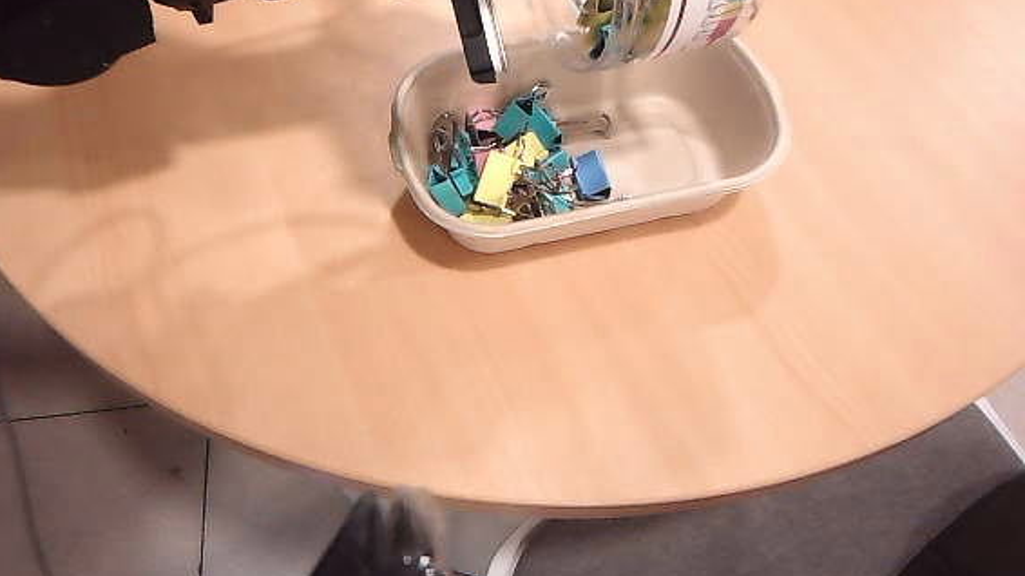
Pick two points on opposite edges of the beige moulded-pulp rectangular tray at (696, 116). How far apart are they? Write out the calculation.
Real span ≈ 18.8 cm
Edges: (392, 155), (788, 139)
Span in pixels = √((788 − 392)² + (155 − 139)²) = 396 px
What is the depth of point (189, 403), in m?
0.376
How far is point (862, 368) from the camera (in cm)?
38.4
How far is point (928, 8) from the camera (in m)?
0.510
